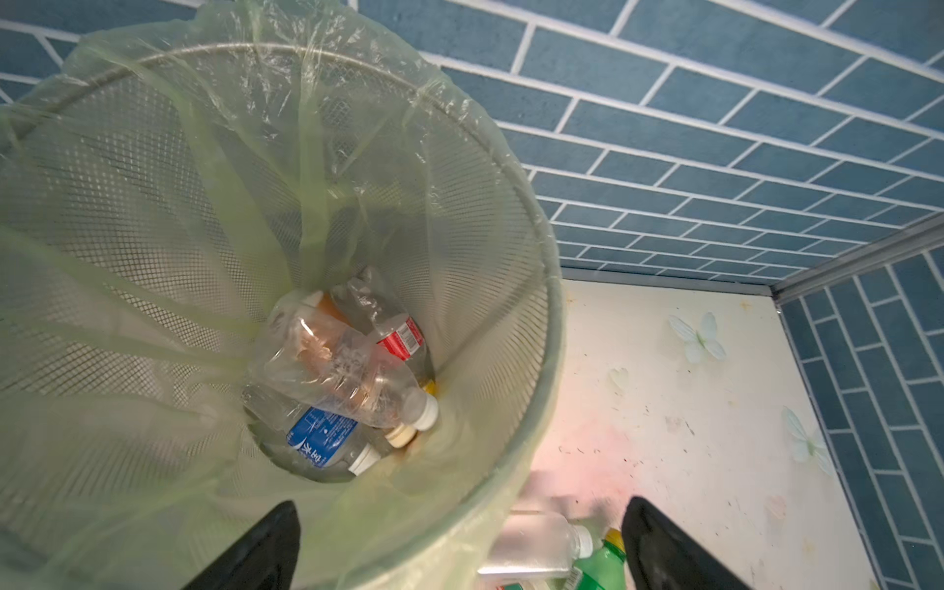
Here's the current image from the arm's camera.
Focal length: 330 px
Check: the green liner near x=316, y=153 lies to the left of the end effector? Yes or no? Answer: yes
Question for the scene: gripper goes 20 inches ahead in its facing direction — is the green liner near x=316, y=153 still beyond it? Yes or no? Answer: no
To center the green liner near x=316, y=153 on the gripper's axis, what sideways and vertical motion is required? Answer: left 3.9 inches and up 3.3 inches
